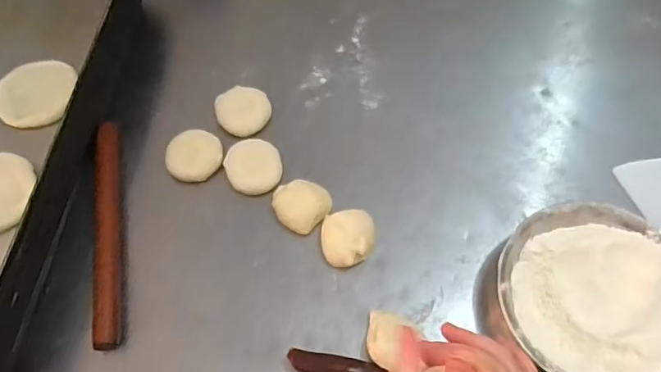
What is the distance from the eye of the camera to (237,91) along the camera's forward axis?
2.230ft

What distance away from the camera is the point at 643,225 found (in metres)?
0.539

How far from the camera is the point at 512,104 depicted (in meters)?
0.685

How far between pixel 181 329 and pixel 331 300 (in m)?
0.164

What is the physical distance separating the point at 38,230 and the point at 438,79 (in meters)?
0.512

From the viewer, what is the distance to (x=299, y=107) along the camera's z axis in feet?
2.262

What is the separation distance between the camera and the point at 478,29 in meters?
0.791

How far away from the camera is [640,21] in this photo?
754 mm

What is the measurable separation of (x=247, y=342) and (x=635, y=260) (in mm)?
406

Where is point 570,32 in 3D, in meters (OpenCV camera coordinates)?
(0.351, -0.225, 0.771)

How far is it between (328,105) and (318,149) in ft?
0.230

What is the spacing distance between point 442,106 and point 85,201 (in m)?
0.457

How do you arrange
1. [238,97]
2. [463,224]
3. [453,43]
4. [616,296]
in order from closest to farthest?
[616,296]
[463,224]
[238,97]
[453,43]

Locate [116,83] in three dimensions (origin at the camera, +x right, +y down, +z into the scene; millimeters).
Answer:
(-279, -135, 689)

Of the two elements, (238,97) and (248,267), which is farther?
(238,97)

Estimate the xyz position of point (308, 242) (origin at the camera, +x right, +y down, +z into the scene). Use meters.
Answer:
(-0.024, 0.063, 0.593)

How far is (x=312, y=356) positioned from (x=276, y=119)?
0.986 feet

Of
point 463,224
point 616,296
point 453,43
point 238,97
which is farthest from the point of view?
point 453,43

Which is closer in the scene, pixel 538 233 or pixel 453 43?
pixel 538 233

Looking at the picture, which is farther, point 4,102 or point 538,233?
point 4,102

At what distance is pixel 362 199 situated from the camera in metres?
0.619

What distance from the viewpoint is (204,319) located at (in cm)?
56.7

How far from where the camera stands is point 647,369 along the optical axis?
48.6cm
